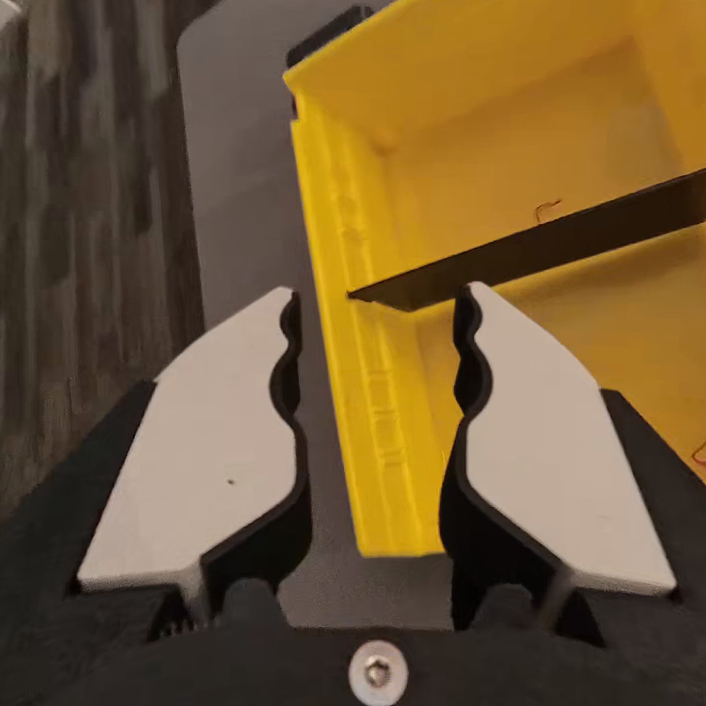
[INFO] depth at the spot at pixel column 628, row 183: 284 millimetres
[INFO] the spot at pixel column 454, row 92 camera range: 322 millimetres
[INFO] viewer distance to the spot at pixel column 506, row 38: 285 millimetres
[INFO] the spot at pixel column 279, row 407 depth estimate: 89 millimetres
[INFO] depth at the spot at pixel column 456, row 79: 312 millimetres
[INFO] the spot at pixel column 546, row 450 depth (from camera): 78 millimetres
